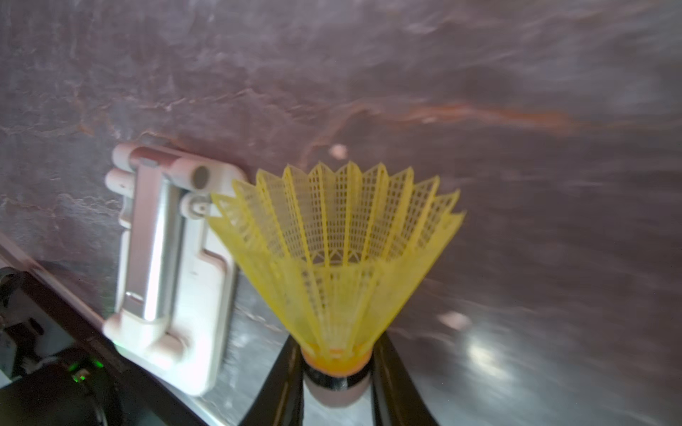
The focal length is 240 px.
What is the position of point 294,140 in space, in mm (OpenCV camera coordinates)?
(-19, -29, 109)

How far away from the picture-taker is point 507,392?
92mm

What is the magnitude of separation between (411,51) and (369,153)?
0.130ft

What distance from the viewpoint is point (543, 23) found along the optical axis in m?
0.081

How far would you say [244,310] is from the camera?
12.2cm

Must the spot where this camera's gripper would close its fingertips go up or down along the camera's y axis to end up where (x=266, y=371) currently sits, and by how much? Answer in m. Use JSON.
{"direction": "down", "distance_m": 0.027}

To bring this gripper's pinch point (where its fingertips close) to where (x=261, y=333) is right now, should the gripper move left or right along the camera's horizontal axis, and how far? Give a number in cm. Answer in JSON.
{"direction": "left", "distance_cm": 3.8}

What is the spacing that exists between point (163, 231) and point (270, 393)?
3.05 inches

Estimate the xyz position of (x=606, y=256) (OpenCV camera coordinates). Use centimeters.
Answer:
(9.2, 1.5, 8.1)

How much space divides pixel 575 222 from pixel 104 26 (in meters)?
0.244

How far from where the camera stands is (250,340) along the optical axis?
0.122 m

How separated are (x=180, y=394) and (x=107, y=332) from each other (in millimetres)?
55

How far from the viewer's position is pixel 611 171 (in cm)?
7.9

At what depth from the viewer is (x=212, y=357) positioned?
115 mm

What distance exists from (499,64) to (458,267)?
7.1 centimetres

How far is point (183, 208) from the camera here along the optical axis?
0.103 metres

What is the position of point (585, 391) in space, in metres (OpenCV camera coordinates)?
(0.089, 0.061, 0.085)

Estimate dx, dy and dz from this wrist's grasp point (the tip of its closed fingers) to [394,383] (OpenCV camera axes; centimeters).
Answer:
(1.6, -0.3, -2.6)

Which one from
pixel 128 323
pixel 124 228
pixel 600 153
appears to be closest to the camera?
pixel 600 153

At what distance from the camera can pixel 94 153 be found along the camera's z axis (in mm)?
145

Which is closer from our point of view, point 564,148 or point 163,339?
point 564,148

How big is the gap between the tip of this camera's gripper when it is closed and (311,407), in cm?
4.5

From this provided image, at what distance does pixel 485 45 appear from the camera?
0.284ft

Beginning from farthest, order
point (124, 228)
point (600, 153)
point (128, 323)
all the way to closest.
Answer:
point (124, 228)
point (128, 323)
point (600, 153)

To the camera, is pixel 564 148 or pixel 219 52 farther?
pixel 219 52

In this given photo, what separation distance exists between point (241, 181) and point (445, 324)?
0.343ft

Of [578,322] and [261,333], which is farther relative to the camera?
[261,333]
